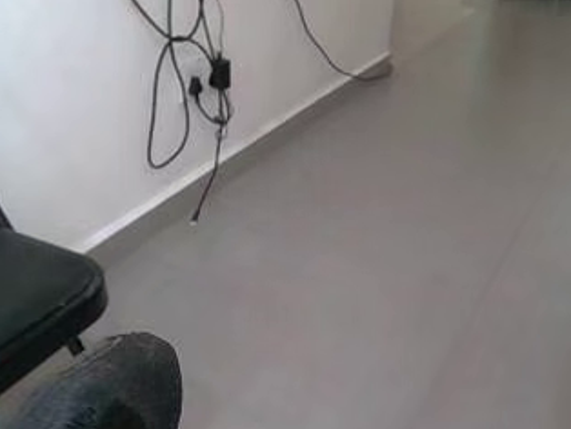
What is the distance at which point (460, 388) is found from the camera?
3.801ft

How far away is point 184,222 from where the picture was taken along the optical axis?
1542 mm

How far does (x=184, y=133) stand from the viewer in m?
1.537

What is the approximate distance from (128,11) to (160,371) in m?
1.280

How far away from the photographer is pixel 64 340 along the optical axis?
2.493 ft

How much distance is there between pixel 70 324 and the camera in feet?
2.497

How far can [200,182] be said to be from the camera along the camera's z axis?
1.615 meters

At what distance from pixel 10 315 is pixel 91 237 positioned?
64.9 cm

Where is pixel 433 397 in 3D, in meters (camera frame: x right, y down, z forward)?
(0.233, 0.288, 1.136)

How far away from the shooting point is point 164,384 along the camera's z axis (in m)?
0.094

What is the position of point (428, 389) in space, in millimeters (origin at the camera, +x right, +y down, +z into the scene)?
(227, 280, 1152)

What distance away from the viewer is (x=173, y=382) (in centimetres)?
9.9

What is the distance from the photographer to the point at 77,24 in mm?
1210

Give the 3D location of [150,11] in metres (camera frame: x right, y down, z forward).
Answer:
(-0.231, -0.347, 1.339)
